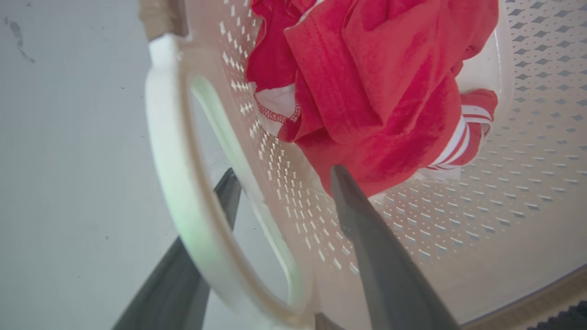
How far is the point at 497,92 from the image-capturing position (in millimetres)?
231

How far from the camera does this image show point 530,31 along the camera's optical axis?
203 mm

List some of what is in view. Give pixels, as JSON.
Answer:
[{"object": "blurred basket handle", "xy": [166, 151]}, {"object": "red cloth", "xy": [380, 83]}]

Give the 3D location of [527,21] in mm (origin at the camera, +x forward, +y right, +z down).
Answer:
(202, 227, -133)

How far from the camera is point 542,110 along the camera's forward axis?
21.1 centimetres

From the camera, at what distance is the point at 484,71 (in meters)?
0.22

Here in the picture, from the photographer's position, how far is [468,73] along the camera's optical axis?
220 millimetres

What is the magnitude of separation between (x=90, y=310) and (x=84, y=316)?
1.3cm

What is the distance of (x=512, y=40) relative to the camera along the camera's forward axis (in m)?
0.21

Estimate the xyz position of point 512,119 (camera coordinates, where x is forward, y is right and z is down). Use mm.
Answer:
(232, 237, -43)

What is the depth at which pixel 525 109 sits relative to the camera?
0.736ft

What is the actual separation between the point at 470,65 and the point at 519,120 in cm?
8.0

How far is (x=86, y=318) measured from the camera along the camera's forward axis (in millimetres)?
280
